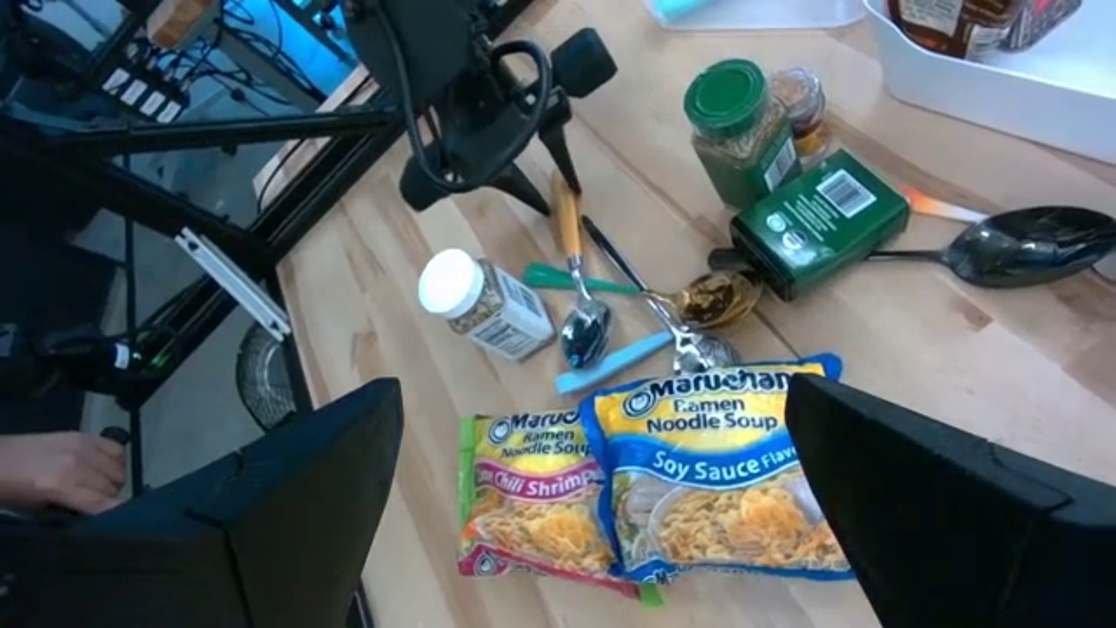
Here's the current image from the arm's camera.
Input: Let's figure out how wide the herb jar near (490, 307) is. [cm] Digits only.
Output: 5.2
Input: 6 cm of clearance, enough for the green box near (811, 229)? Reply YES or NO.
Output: NO.
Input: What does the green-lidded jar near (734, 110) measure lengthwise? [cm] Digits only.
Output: 8.3
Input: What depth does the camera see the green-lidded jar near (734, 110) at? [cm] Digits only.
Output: 30.0
